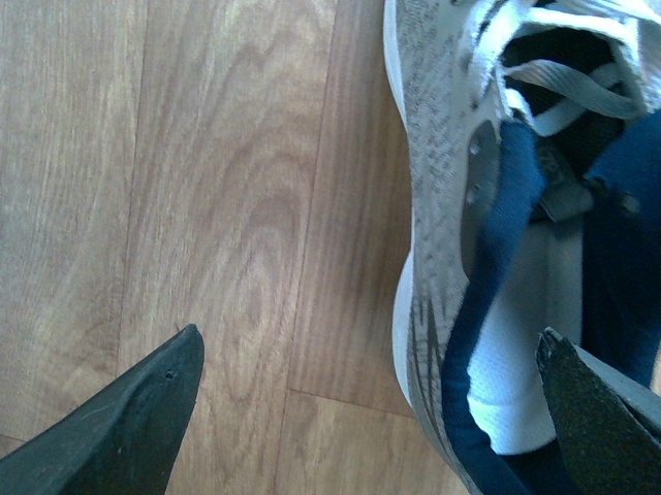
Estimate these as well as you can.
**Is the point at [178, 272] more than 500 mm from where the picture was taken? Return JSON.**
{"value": false}

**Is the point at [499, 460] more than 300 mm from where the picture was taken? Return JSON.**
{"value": false}

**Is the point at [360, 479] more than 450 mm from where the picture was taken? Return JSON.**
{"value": false}

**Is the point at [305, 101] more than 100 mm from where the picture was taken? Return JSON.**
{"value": true}

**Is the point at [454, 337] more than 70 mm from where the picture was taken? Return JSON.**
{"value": true}

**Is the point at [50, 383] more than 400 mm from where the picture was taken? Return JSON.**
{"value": false}

